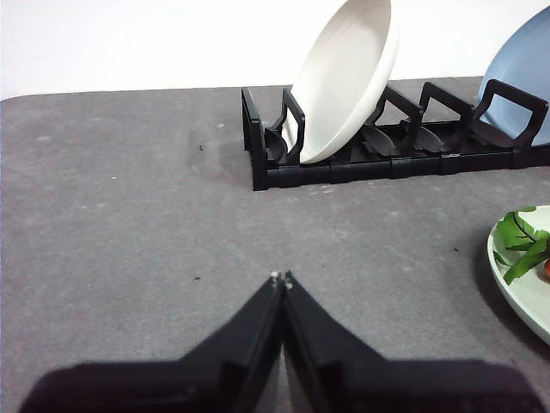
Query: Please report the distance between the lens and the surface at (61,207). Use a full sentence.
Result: The camera sees the surface at (61,207) at a depth of 388 mm.
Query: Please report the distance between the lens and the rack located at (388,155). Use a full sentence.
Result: The camera sees the rack located at (388,155) at a depth of 446 mm.
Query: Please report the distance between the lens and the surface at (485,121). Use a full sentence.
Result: The camera sees the surface at (485,121) at a depth of 536 mm.
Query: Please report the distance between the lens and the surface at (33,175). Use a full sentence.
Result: The camera sees the surface at (33,175) at a depth of 440 mm.
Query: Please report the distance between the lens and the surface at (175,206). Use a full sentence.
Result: The camera sees the surface at (175,206) at a depth of 391 mm.
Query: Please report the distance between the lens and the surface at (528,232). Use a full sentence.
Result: The camera sees the surface at (528,232) at a depth of 307 mm.
